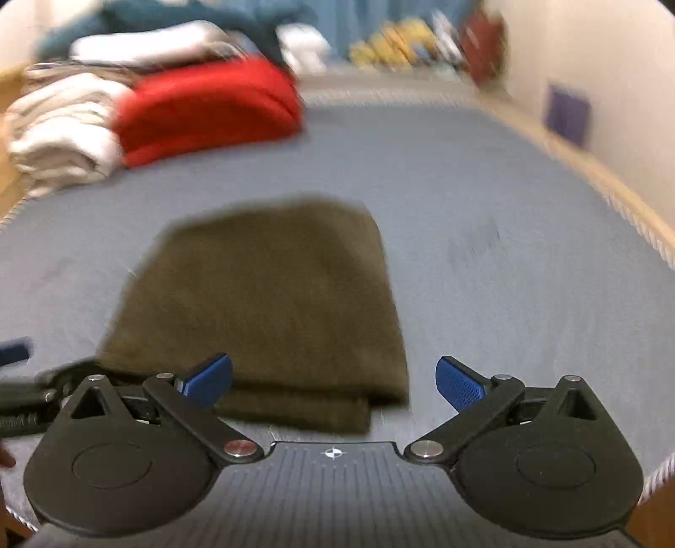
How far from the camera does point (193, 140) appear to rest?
0.793 m

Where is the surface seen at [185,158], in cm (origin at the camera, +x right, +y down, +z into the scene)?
(-47.6, -39.4, 87.7)

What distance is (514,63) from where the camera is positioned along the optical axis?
40.31 inches

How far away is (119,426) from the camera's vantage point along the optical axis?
54 millimetres

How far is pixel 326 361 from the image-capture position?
0.310 metres

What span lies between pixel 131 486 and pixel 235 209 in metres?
0.614

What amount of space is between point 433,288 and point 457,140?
2.287 ft

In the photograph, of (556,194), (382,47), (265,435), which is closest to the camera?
(265,435)

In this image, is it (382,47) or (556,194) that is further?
(382,47)

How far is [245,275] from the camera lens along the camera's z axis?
38.8cm

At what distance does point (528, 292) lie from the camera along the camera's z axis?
403mm

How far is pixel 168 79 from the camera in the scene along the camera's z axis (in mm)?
713

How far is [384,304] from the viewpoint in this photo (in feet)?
1.161

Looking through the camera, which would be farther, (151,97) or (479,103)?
(479,103)

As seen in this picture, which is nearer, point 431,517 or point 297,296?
point 431,517

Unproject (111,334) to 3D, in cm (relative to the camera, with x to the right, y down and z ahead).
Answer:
(-29.2, 7.0, 33.3)

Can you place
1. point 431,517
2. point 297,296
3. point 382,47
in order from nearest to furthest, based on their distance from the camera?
point 431,517 < point 297,296 < point 382,47

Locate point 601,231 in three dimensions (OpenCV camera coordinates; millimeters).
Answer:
(609, -113, 513)

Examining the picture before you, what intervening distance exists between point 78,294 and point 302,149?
672 millimetres

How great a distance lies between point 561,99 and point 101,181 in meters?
1.707

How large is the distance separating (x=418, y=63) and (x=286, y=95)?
848 millimetres

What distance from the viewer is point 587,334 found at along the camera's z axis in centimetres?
33.5

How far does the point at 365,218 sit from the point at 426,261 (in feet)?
0.371
